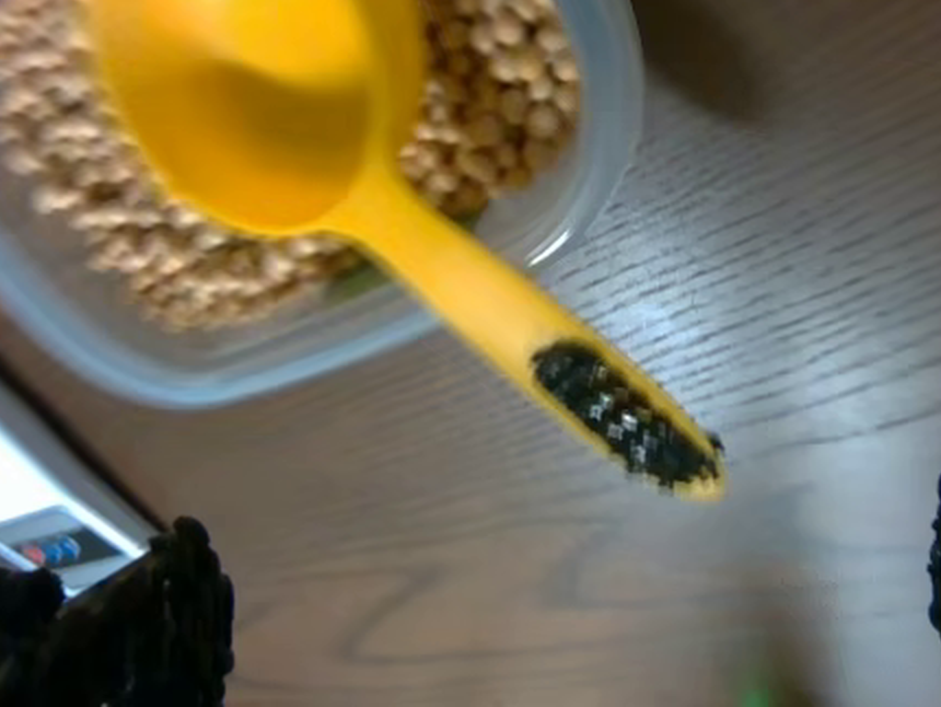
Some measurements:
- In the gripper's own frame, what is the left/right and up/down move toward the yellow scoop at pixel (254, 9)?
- left 0.062 m, up 0.067 m
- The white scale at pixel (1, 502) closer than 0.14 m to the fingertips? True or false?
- false
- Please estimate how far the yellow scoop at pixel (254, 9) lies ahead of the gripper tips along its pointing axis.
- 0.087 m
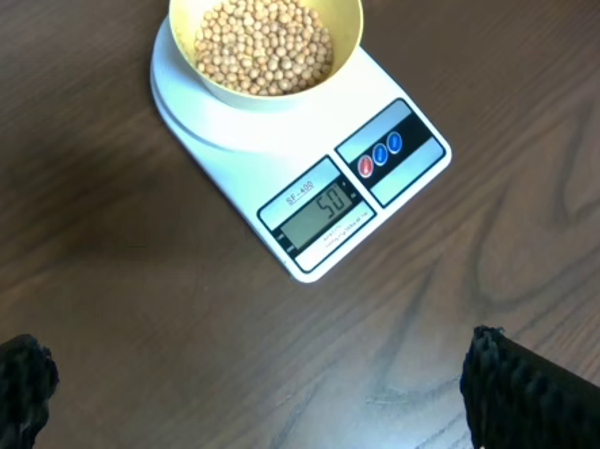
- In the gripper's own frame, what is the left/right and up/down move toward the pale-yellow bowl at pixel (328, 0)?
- right 0.046 m, up 0.067 m
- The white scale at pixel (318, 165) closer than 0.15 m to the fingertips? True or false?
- false
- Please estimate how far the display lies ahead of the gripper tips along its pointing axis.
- 0.202 m
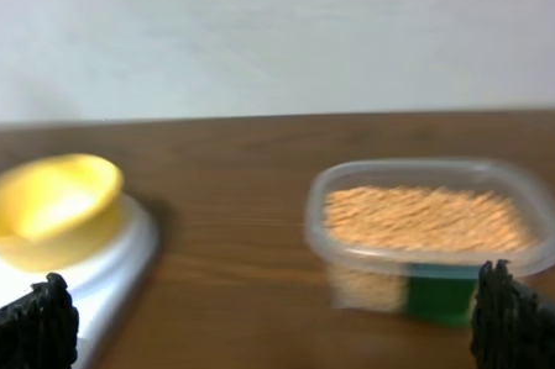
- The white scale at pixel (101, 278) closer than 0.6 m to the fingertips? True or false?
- true
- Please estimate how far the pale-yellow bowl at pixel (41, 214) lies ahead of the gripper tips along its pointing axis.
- 0.251 m
